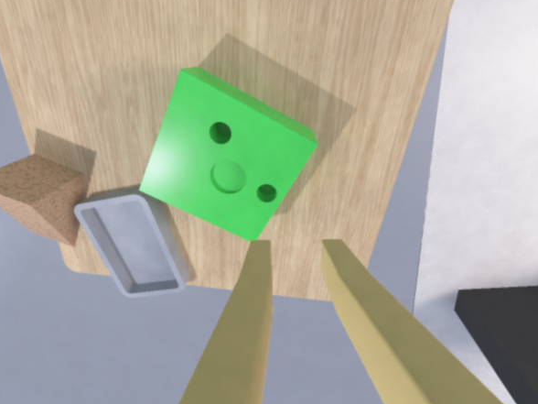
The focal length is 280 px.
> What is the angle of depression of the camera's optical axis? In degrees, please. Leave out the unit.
61
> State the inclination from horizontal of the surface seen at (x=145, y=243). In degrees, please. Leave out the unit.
0
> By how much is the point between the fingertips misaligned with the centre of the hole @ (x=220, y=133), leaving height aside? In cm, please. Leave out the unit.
6.0
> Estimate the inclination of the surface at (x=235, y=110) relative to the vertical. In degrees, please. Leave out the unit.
90
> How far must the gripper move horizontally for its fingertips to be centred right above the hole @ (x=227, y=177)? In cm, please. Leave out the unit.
6.7
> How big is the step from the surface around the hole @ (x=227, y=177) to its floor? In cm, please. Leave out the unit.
0.4
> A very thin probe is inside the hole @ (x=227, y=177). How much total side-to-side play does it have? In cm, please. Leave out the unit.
3.4
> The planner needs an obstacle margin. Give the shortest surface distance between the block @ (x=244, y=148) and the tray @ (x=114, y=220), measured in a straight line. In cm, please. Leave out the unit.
2.8
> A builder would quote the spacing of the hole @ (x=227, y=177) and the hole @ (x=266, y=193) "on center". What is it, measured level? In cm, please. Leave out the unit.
4.0
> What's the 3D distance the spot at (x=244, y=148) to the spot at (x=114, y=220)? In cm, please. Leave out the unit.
21.2
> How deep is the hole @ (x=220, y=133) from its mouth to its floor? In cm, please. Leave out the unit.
2.5
